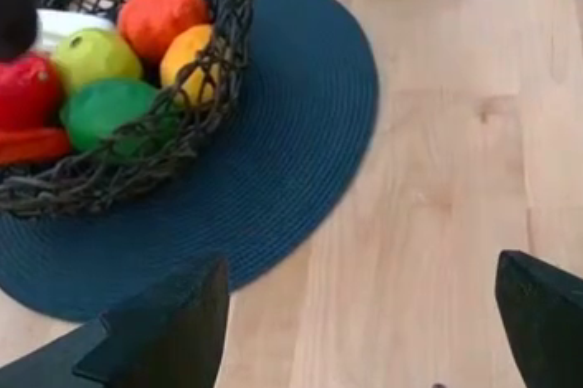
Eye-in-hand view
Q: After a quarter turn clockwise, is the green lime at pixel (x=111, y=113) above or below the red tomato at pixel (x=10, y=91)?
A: Below.
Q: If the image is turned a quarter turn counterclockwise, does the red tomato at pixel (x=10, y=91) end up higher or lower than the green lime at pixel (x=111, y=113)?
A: Lower.
